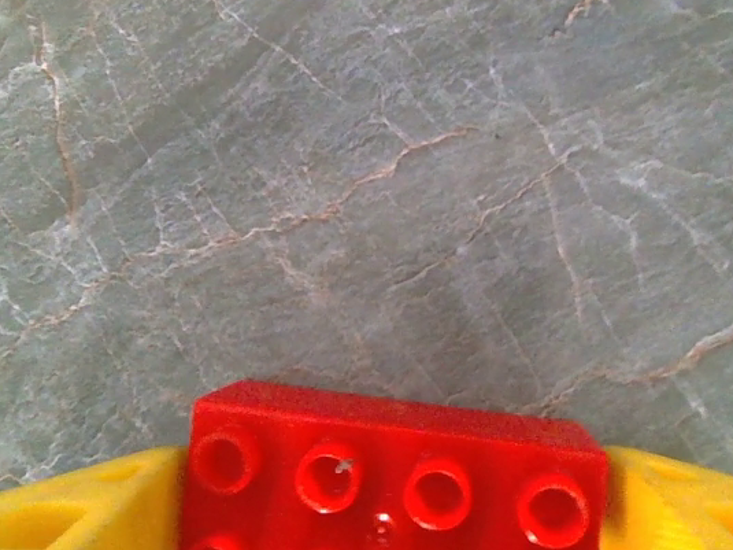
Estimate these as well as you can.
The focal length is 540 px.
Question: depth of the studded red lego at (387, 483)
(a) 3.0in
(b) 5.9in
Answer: (a) 3.0in

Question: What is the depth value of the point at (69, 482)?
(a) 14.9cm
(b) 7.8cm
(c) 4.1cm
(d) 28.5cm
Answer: (b) 7.8cm

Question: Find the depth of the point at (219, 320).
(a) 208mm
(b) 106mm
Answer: (b) 106mm

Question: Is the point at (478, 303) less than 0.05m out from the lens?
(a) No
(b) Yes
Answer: (a) No

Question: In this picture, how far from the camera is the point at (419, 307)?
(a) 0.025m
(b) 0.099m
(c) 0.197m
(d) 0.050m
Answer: (b) 0.099m

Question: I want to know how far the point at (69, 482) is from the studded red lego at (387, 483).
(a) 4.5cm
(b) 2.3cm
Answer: (a) 4.5cm

